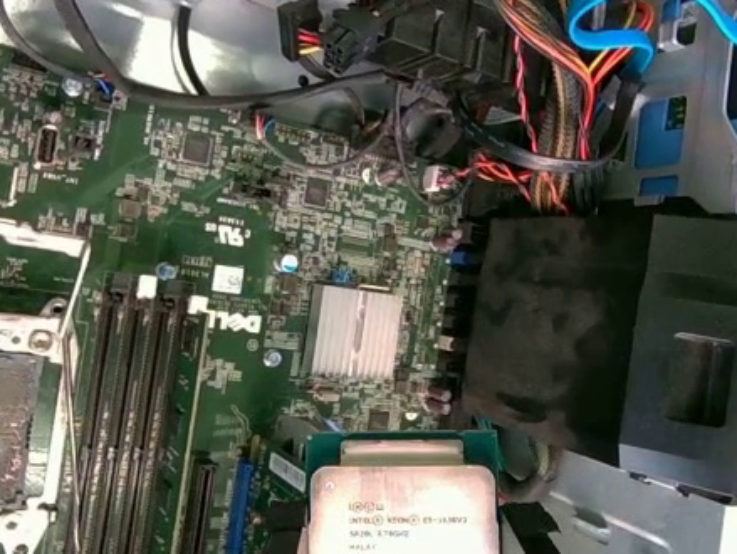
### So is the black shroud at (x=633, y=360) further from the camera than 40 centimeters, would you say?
no

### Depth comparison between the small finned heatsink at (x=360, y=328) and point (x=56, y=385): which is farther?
small finned heatsink at (x=360, y=328)

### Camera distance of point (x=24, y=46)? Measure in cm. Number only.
24.7

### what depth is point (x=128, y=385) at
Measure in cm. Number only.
27.1

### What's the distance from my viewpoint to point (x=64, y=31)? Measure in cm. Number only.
26.4

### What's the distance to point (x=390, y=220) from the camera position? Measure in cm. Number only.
33.2

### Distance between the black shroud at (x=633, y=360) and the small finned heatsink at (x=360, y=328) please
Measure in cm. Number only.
12.4

